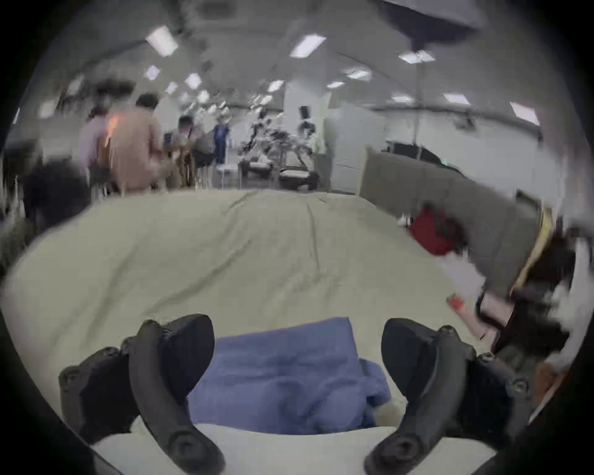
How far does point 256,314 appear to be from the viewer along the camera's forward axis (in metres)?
0.27

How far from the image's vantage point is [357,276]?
41.9 cm

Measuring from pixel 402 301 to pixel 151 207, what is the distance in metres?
0.89

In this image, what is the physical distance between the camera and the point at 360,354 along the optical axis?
23.4 centimetres

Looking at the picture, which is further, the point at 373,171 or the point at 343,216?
the point at 373,171

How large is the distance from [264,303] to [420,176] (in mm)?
942

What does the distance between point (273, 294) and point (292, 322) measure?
2.70 inches

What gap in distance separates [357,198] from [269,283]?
1119mm

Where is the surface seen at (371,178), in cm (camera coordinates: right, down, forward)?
(50.1, -40.5, 108.2)

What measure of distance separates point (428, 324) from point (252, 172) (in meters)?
3.72

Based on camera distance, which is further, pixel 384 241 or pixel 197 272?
pixel 384 241

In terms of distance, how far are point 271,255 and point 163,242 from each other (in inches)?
11.35

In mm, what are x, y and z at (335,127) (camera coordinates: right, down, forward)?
(720, -2120, 2896)

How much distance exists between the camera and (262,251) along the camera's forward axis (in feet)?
1.43

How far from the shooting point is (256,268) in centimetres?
37.2

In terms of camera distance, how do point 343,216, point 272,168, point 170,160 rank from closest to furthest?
point 343,216 < point 170,160 < point 272,168

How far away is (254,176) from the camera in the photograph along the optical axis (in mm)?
3506

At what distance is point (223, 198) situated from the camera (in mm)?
750

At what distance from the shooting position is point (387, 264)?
0.50 metres

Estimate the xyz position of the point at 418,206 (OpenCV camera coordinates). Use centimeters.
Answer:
(62.8, -16.5, 77.2)

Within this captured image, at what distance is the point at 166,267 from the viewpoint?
30.2 cm

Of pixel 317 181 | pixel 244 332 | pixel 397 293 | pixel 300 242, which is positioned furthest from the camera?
pixel 317 181

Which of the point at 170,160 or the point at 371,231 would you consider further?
the point at 170,160
